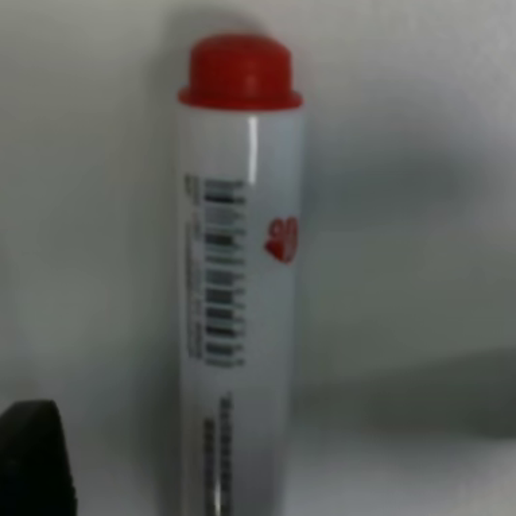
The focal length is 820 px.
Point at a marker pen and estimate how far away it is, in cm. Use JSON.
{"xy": [240, 109], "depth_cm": 9.4}
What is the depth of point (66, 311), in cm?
12.1
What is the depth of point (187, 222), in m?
0.101
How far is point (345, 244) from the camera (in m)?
0.118
